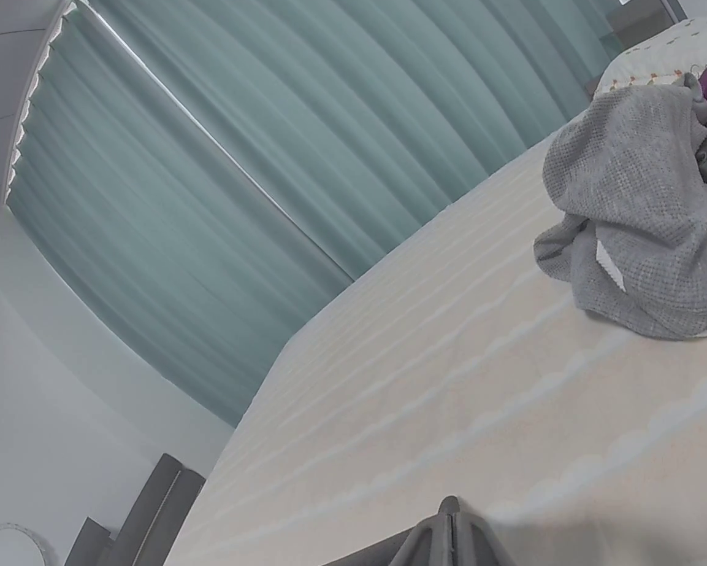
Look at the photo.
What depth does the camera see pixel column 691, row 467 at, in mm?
It's roughly 72 mm from the lens.
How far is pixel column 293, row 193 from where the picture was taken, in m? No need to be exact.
About 1.53 m from the camera.
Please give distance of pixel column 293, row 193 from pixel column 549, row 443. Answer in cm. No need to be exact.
Roughly 152 cm in a straight line.
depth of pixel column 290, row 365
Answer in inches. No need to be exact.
Its depth is about 41 in.
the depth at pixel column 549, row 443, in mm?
148 mm, roughly.
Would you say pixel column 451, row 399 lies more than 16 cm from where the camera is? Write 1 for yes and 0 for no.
1
